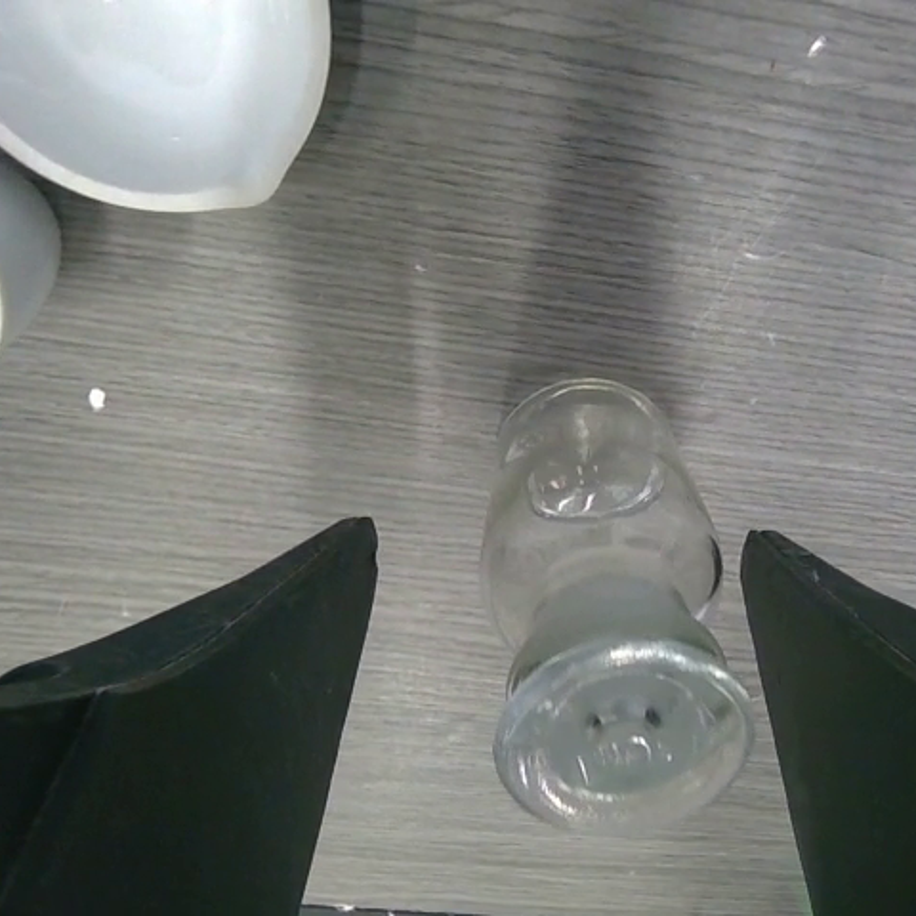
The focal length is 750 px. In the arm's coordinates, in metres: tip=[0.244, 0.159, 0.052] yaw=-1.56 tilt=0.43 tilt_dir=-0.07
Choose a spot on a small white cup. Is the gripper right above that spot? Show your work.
Small white cup: at (8, 239)
Going straight down, the gripper lands at: (555, 547)
Gap right in the image ≈ -0.094 m
Gap up in the image ≈ 0.059 m
Image right, in the arm's axes = (cos(yaw), sin(yaw)) = (cos(-1.56), sin(-1.56)) = (0.011, -1.000)
Image up, in the arm's axes = (-sin(yaw), cos(yaw)) = (1.000, 0.011)
Move = gap right · image right + gap up · image up = -0.094 · (0.011, -1.000) + 0.059 · (1.000, 0.011) = (0.058, 0.095) m
New position = tip + move = (0.244, 0.159) + (0.058, 0.095) = (0.302, 0.254) m
Length of the move = √(0.058² + 0.095²) = 0.111 m
Lined up (within 0.02 m)? 0.111 ≥ 0.02, so no
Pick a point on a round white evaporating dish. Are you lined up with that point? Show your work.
Round white evaporating dish: at (170, 105)
Going straight down, the gripper lands at: (555, 547)
Gap right in the image ≈ -0.067 m
Gap up in the image ≈ 0.080 m
Image right, in the arm's axes = (cos(yaw), sin(yaw)) = (cos(-1.56), sin(-1.56)) = (0.011, -1.000)
Image up, in the arm's axes = (-sin(yaw), cos(yaw)) = (1.000, 0.011)
Move = gap right · image right + gap up · image up = -0.067 · (0.011, -1.000) + 0.080 · (1.000, 0.011) = (0.079, 0.068) m
New position = tip + move = (0.244, 0.159) + (0.079, 0.068) = (0.323, 0.227) m
Length of the move = √(0.079² + 0.068²) = 0.104 m
Lined up (within 0.02 m)? 0.104 ≥ 0.02, so no
